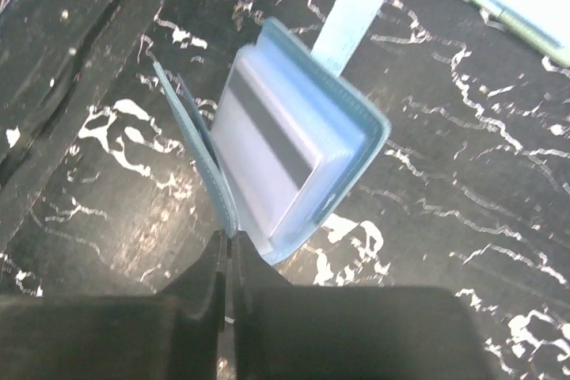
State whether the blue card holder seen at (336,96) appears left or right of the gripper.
right
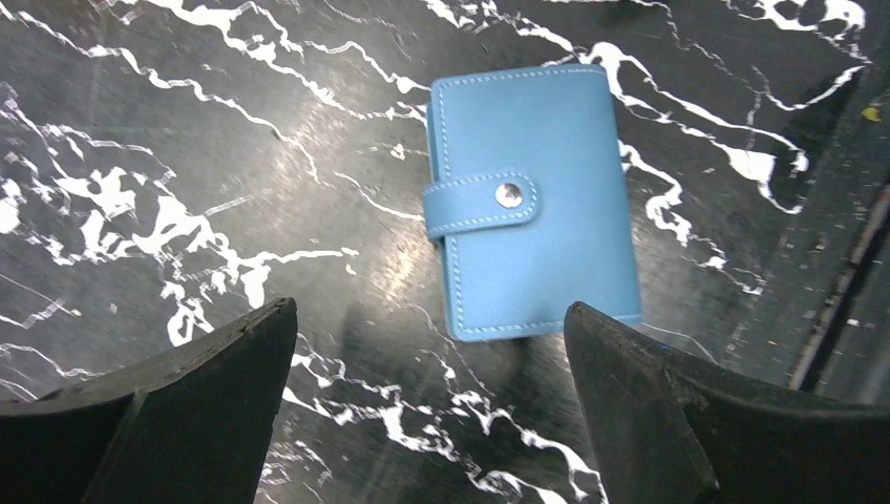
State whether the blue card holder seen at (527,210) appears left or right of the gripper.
right
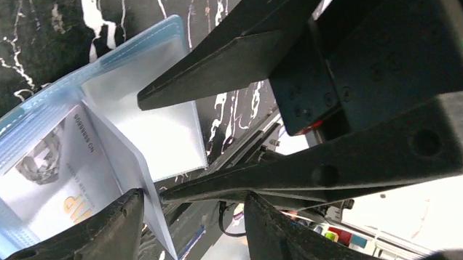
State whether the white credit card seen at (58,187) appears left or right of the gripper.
left
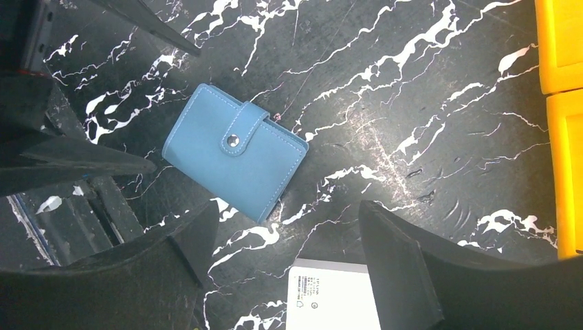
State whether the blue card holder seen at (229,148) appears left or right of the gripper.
left
